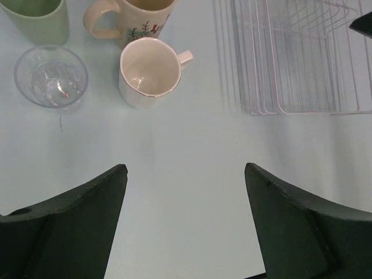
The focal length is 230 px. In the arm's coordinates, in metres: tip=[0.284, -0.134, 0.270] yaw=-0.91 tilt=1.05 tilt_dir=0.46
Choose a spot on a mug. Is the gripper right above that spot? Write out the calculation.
Mug: pixel (140, 16)
Spot straight below the gripper: (138, 170)
Offset right in the picture ≈ -0.016 m
Offset up in the picture ≈ 0.198 m
Picture right, in the arm's axes = (cos(yaw), sin(yaw)) = (cos(-0.91), sin(-0.91)) = (0.614, -0.790)
Picture up, in the arm's axes = (-sin(yaw), cos(yaw)) = (0.790, 0.614)
Move = offset right · picture right + offset up · picture up = -0.016 · (0.614, -0.790) + 0.198 · (0.790, 0.614) = (0.147, 0.134) m
New position = tip + move = (0.284, -0.134) + (0.147, 0.134) = (0.431, 0.000) m
Length of the move = √(0.147² + 0.134²) = 0.199 m
Lined up (within 0.02 m)? 0.199 ≥ 0.02, so no
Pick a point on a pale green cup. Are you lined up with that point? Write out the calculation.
Pale green cup: pixel (34, 19)
Spot straight below the gripper: (138, 170)
Offset right in the picture ≈ -0.140 m
Offset up in the picture ≈ 0.183 m
Picture right, in the arm's axes = (cos(yaw), sin(yaw)) = (cos(-0.91), sin(-0.91)) = (0.614, -0.790)
Picture up, in the arm's axes = (-sin(yaw), cos(yaw)) = (0.790, 0.614)
Move = offset right · picture right + offset up · picture up = -0.140 · (0.614, -0.790) + 0.183 · (0.790, 0.614) = (0.059, 0.223) m
New position = tip + move = (0.284, -0.134) + (0.059, 0.223) = (0.343, 0.089) m
Length of the move = √(0.059² + 0.223²) = 0.231 m
Lined up (within 0.02 m)? 0.231 ≥ 0.02, so no
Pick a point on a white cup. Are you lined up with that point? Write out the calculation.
White cup: pixel (149, 72)
Spot straight below the gripper: (138, 170)
Offset right in the picture ≈ 0.013 m
Offset up in the picture ≈ 0.168 m
Picture right, in the arm's axes = (cos(yaw), sin(yaw)) = (cos(-0.91), sin(-0.91)) = (0.614, -0.790)
Picture up, in the arm's axes = (-sin(yaw), cos(yaw)) = (0.790, 0.614)
Move = offset right · picture right + offset up · picture up = 0.013 · (0.614, -0.790) + 0.168 · (0.790, 0.614) = (0.141, 0.093) m
New position = tip + move = (0.284, -0.134) + (0.141, 0.093) = (0.425, -0.041) m
Length of the move = √(0.141² + 0.093²) = 0.169 m
Lined up (within 0.02 m)? 0.169 ≥ 0.02, so no
